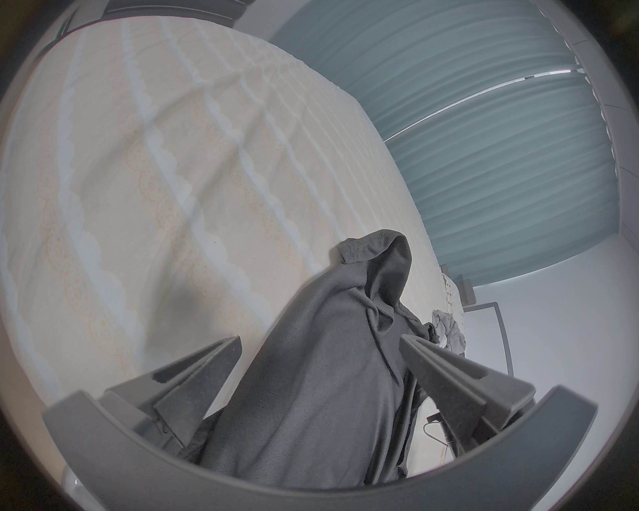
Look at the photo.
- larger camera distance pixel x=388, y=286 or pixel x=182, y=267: Pixel x=388, y=286
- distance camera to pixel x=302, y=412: 4.5 inches
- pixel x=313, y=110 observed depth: 11.6 inches
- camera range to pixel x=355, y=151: 15.6 inches
